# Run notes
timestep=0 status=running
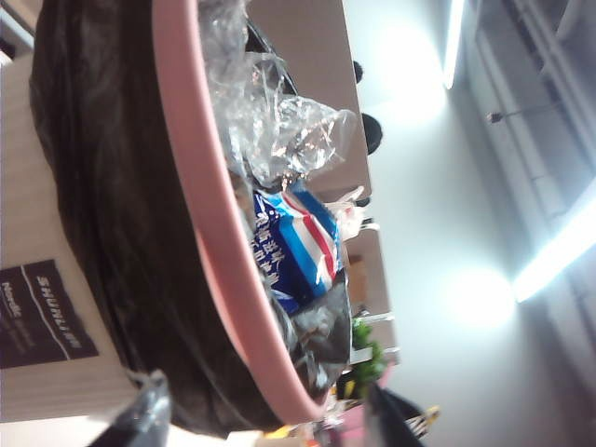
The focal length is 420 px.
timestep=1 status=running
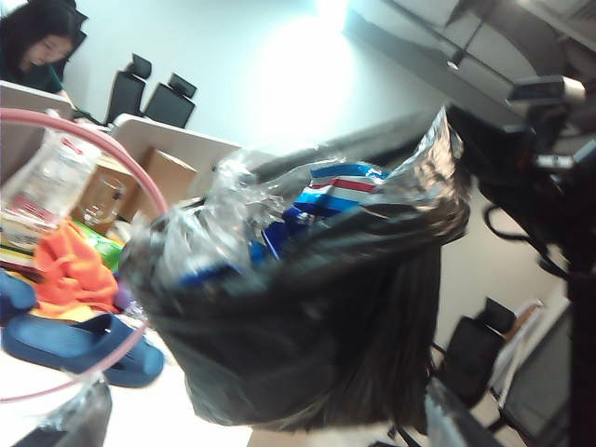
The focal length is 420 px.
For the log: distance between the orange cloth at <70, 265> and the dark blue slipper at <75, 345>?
Best guess: 18.1 cm.
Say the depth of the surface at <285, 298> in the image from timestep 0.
It's 27.5 cm away.
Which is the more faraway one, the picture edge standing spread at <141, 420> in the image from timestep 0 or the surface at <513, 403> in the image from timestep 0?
The surface at <513, 403> in the image from timestep 0.
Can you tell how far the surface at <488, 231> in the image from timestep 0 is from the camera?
I'd say 507.7 cm.
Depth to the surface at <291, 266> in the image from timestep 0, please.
Its depth is about 28.1 cm.
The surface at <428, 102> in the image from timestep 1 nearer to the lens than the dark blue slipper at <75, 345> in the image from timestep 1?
No
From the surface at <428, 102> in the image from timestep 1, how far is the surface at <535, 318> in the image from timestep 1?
Close to 284.3 cm.
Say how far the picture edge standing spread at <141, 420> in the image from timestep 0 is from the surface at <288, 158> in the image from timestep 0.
Around 16.4 cm.
